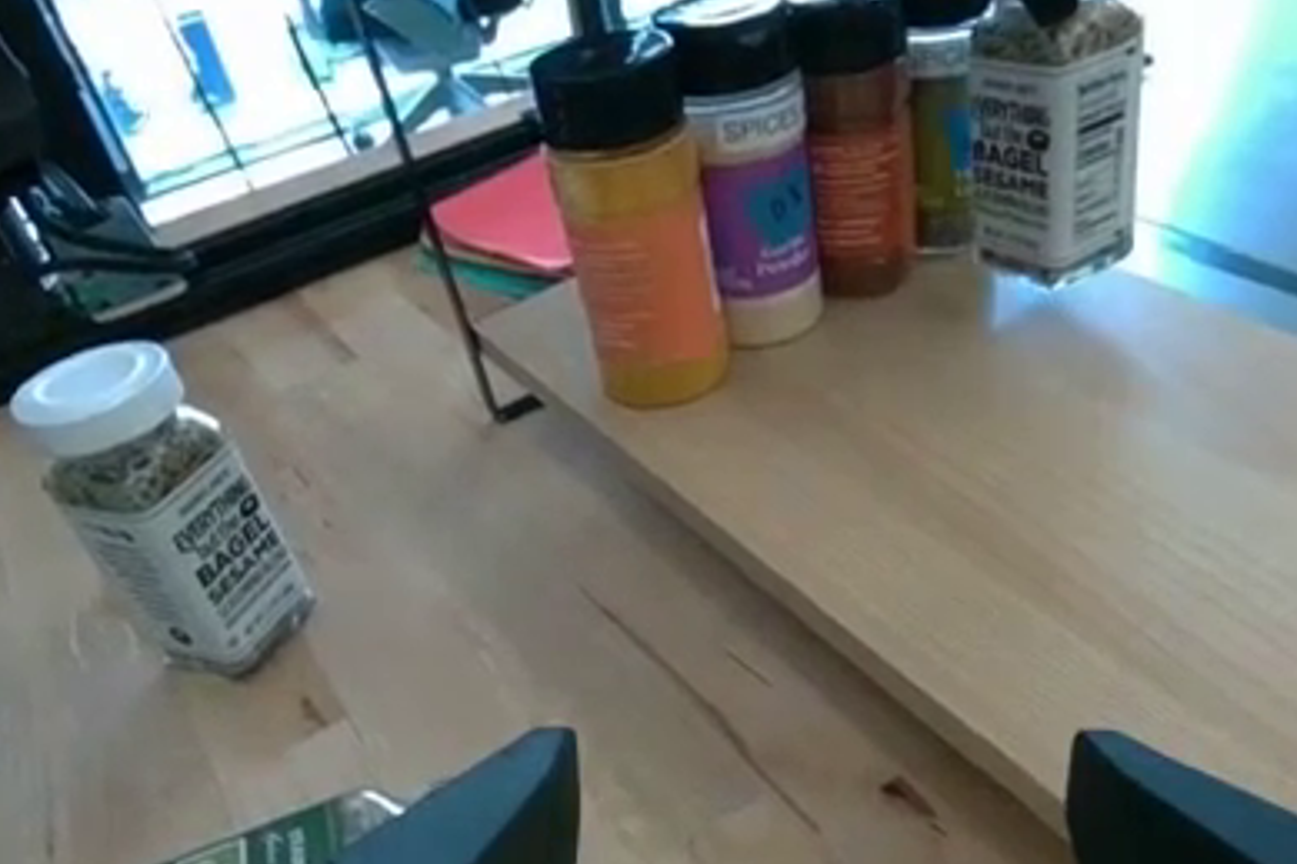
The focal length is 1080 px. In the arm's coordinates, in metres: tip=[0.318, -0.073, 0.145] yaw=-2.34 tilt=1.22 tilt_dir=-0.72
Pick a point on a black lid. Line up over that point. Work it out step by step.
Black lid: pixel (611, 71)
Spot straight below the gripper: below the picture
Offset right in the picture ≈ -0.045 m
Offset up in the picture ≈ 0.257 m
Picture right, in the arm's axes = (cos(yaw), sin(yaw)) = (cos(-2.34), sin(-2.34)) = (-0.696, -0.718)
Picture up, in the arm's axes = (-sin(yaw), cos(yaw)) = (0.718, -0.696)
Move = offset right × picture right + offset up × picture up = -0.045 × (-0.696, -0.718) + 0.257 × (0.718, -0.696) = (0.216, -0.147) m
Target = tip + move = (0.318, -0.073) + (0.216, -0.147) = (0.534, -0.220) m
Length of the move = √(0.216² + (-0.147)²) = 0.261 m
Lined up already (within 0.02 m)? 0.261 ≥ 0.02, so no
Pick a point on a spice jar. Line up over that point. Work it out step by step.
Spice jar: pixel (151, 485)
Spot straight below the gripper: below the picture
Offset right in the picture ≈ -0.195 m
Offset up in the picture ≈ 0.193 m
Picture right, in the arm's axes = (cos(yaw), sin(yaw)) = (cos(-2.34), sin(-2.34)) = (-0.696, -0.718)
Picture up, in the arm's axes = (-sin(yaw), cos(yaw)) = (0.718, -0.696)
Move = offset right × picture right + offset up × picture up = -0.195 × (-0.696, -0.718) + 0.193 × (0.718, -0.696) = (0.274, 0.006) m
Target = tip + move = (0.318, -0.073) + (0.274, 0.006) = (0.592, -0.067) m
Length of the move = √(0.274² + 0.006²) = 0.274 m
Lined up already (within 0.02 m)? 0.274 ≥ 0.02, so no
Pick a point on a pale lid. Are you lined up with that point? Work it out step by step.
Pale lid: pixel (98, 398)
Spot straight below the gripper: below the picture
Offset right in the picture ≈ -0.200 m
Offset up in the picture ≈ 0.198 m
Picture right, in the arm's axes = (cos(yaw), sin(yaw)) = (cos(-2.34), sin(-2.34)) = (-0.696, -0.718)
Picture up, in the arm's axes = (-sin(yaw), cos(yaw)) = (0.718, -0.696)
Move = offset right × picture right + offset up × picture up = -0.200 × (-0.696, -0.718) + 0.198 × (0.718, -0.696) = (0.281, 0.006) m
Target = tip + move = (0.318, -0.073) + (0.281, 0.006) = (0.599, -0.067) m
Length of the move = √(0.281² + 0.006²) = 0.281 m
Lined up (within 0.02 m)? 0.281 ≥ 0.02, so no
